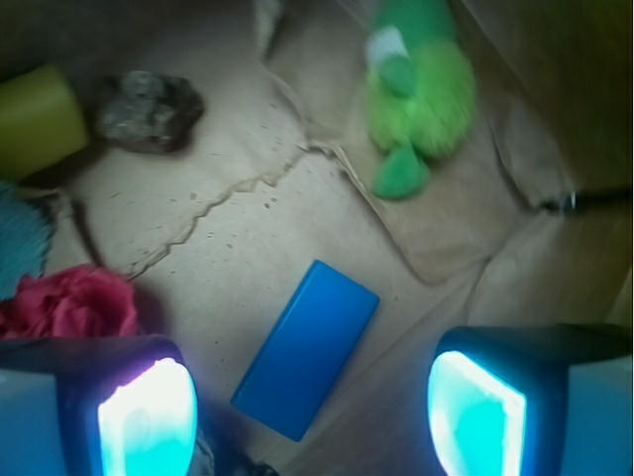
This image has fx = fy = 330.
How far off is the spot at <239, 407> from whoever took this picture (millimeters)? No need to be exact. Leave out the unit. 125
Roughly how far is the spot at <426, 116> from the spot at <239, 407> in the actual scene (millimeters)? No need to be exact. Leave out the unit. 126
The spot at <572, 170> or the spot at <207, 72>, farther from camera? spot at <207, 72>
For this photo, is the spot at <489, 200> or the spot at <581, 177> closer to the camera? spot at <581, 177>
